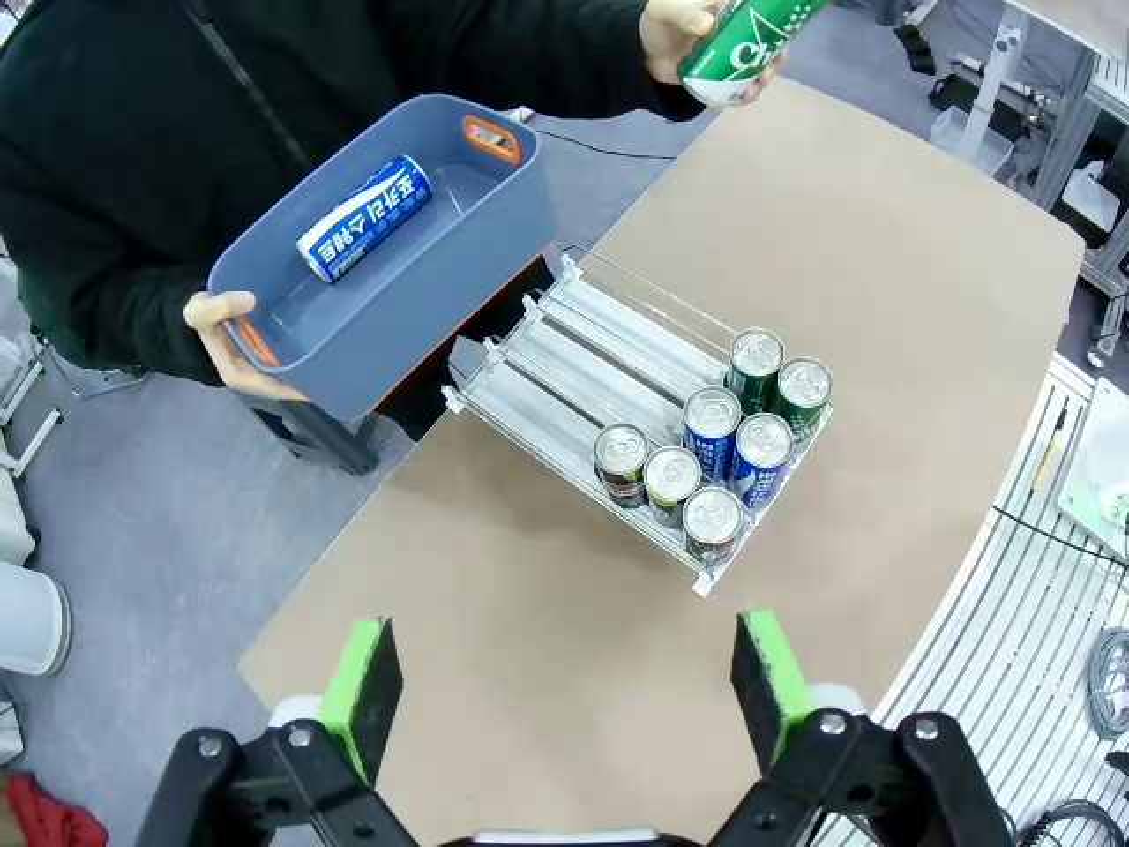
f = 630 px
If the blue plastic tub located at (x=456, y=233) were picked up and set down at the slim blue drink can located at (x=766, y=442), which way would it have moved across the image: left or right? Right.
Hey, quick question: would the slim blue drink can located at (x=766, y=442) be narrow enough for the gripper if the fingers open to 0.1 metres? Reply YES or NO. YES.
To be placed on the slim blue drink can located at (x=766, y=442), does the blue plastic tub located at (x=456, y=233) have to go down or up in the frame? Down.
